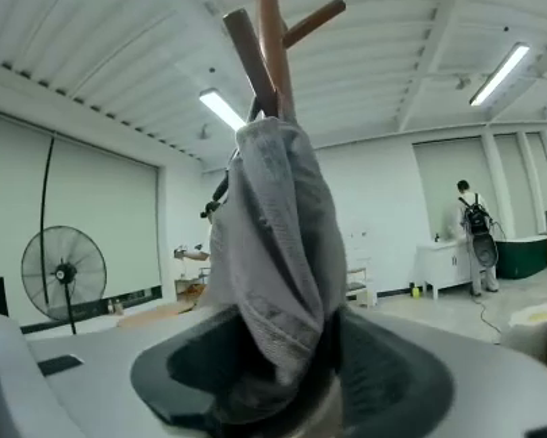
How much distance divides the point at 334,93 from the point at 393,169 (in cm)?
231.5

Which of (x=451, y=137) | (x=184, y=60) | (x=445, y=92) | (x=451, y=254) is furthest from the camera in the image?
(x=451, y=137)

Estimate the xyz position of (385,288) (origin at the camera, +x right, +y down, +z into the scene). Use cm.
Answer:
(247.2, 158.7, 409.2)

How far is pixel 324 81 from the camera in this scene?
8.830 ft

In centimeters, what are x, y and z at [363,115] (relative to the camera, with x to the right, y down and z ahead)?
(184.9, -211.9, 365.8)

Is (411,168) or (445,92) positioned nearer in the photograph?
(445,92)

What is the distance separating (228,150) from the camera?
4.82 meters

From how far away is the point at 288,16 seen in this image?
1.60 metres

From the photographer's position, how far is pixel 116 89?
228.2cm

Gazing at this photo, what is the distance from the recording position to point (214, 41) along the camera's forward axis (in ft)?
5.45

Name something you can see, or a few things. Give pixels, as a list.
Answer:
- cap [278,250]

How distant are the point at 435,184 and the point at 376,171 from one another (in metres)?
1.50

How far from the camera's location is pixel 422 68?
6.801 feet

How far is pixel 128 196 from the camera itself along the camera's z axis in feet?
12.06

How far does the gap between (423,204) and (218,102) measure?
4.55m

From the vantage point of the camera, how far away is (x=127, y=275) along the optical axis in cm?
355.5

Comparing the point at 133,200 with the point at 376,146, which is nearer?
the point at 133,200

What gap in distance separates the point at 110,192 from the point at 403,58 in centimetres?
537.3
